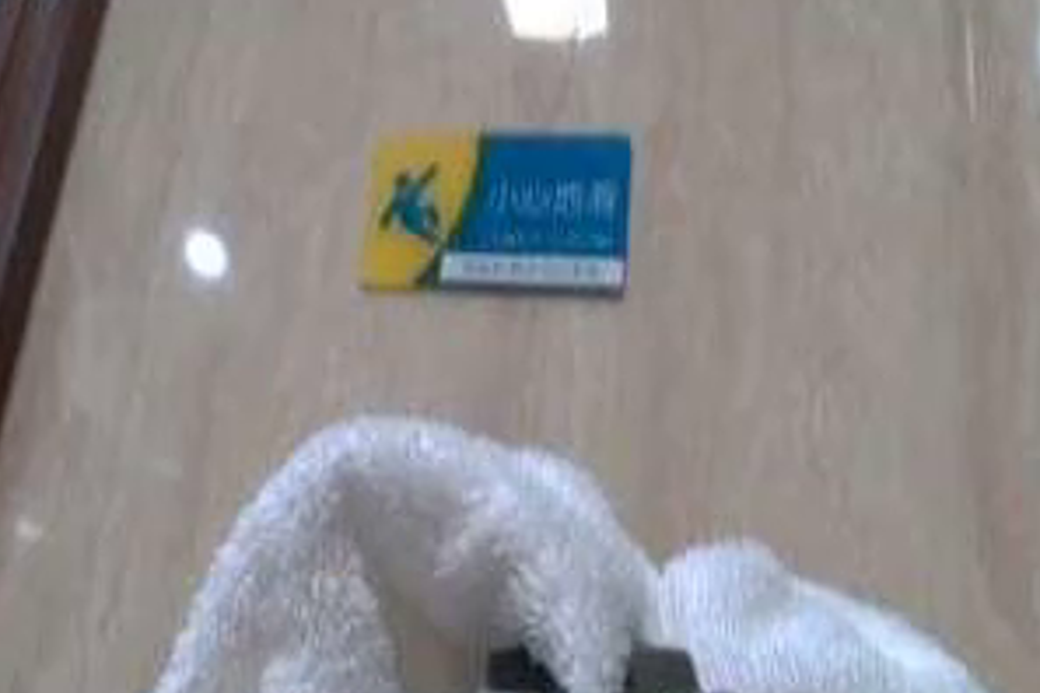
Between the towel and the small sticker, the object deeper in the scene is the small sticker.
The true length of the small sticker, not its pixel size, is 11 centimetres.
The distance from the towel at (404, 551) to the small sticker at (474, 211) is 27 centimetres.
